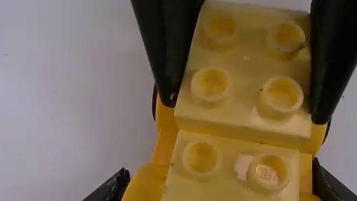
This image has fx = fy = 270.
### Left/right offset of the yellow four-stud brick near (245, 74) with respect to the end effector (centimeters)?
Best guess: 0.9 cm right.

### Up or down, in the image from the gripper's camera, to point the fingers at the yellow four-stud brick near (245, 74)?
Shift up.

